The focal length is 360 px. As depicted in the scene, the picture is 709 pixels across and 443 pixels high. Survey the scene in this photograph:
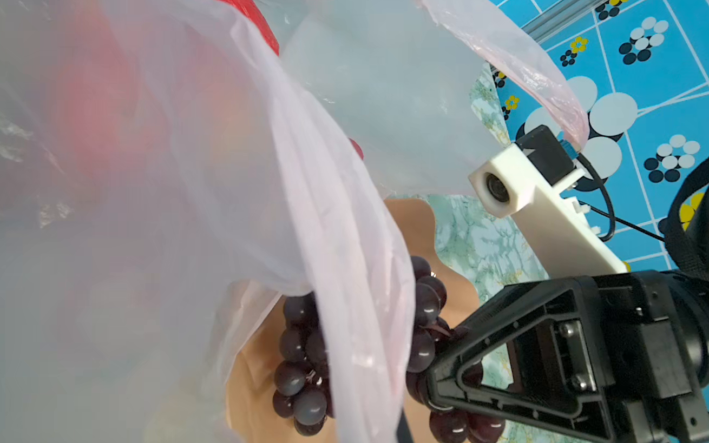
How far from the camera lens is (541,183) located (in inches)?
7.51

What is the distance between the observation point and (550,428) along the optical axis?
0.539ft

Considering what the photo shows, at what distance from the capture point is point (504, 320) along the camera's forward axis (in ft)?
0.569

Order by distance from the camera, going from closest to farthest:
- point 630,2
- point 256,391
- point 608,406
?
point 608,406 → point 256,391 → point 630,2

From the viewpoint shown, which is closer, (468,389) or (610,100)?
(468,389)

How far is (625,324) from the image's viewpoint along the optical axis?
0.156 m

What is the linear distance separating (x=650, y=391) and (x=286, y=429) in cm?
20.7

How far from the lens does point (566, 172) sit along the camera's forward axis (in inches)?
7.65

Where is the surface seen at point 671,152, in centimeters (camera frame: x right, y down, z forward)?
(54.4, -11.0, 58.4)

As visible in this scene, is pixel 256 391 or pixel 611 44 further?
pixel 611 44

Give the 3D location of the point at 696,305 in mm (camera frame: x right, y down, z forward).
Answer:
(174, 40, 178)

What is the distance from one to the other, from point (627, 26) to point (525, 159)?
2.245ft

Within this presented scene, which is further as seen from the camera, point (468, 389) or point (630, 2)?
point (630, 2)

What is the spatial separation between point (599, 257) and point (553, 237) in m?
0.025

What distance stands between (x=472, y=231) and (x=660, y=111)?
0.413 meters

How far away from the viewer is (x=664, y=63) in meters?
0.592

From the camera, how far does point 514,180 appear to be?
0.631 feet

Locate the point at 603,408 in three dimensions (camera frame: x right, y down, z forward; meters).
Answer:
(0.110, 0.077, 0.160)

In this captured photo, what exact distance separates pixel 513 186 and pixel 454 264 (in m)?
0.294

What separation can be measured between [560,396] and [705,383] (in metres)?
0.080

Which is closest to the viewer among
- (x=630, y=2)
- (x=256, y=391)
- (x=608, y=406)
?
(x=608, y=406)

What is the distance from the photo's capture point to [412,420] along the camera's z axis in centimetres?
31.5

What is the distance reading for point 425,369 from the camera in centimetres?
17.4
